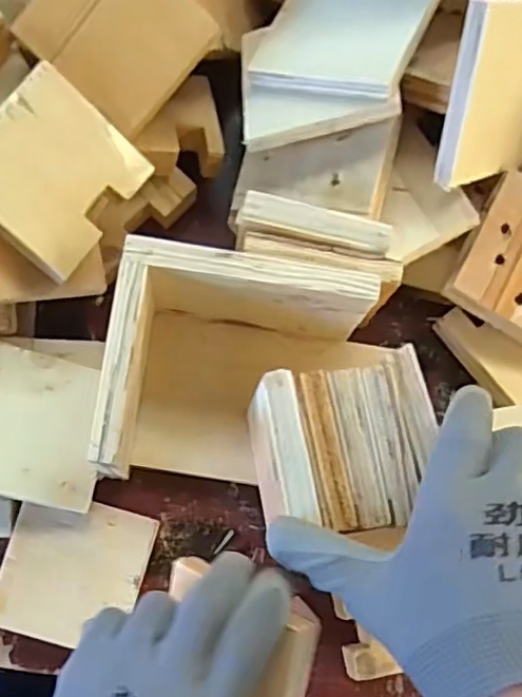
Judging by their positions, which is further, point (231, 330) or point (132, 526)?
point (231, 330)

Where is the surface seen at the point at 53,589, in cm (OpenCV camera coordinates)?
(-12.8, 14.9, 38.6)

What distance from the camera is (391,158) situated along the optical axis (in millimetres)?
440

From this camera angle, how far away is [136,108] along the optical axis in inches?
16.67

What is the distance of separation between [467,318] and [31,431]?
29.0 centimetres

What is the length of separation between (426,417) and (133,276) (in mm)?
174

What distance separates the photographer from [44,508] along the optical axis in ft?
1.292

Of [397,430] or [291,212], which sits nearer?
[397,430]

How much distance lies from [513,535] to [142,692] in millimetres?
173

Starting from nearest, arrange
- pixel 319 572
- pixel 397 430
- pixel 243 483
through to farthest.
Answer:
pixel 319 572 → pixel 397 430 → pixel 243 483

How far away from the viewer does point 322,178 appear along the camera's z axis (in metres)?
0.436

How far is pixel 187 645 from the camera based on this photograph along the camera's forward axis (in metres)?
0.287

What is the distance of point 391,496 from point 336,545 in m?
0.047

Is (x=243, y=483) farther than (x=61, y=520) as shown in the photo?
Yes

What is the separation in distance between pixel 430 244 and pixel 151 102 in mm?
187

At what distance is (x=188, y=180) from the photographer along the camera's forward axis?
1.544 ft

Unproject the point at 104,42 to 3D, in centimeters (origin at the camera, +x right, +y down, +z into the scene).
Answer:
(-9.2, -17.4, 42.0)

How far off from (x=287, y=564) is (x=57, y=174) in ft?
0.833

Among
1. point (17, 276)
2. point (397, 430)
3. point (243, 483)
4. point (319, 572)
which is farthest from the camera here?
point (243, 483)

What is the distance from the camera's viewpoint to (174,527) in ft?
1.394

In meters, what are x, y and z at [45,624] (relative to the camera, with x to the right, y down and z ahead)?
(-0.133, 0.170, 0.381)

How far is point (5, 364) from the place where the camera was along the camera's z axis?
403mm

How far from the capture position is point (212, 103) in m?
0.478
